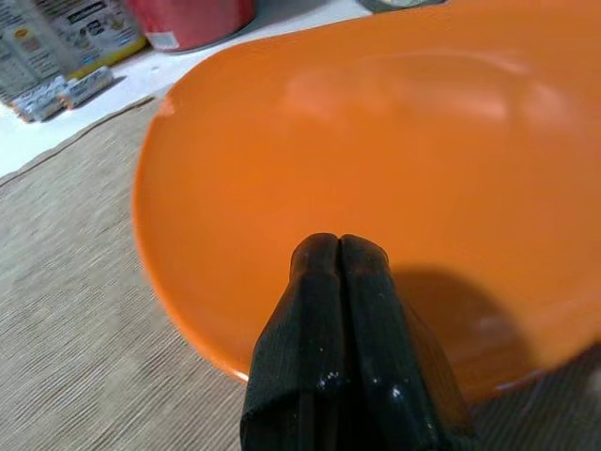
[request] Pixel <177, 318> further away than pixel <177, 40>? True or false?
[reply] false
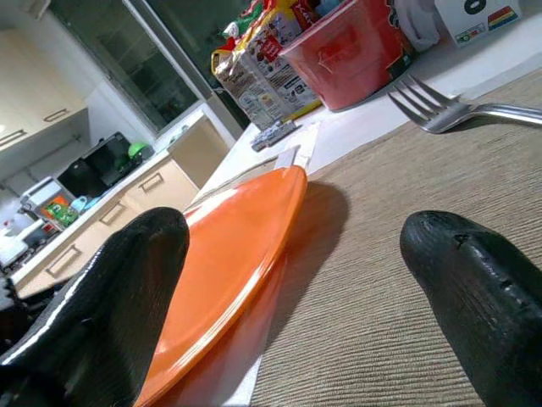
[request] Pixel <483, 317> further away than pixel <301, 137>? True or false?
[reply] false
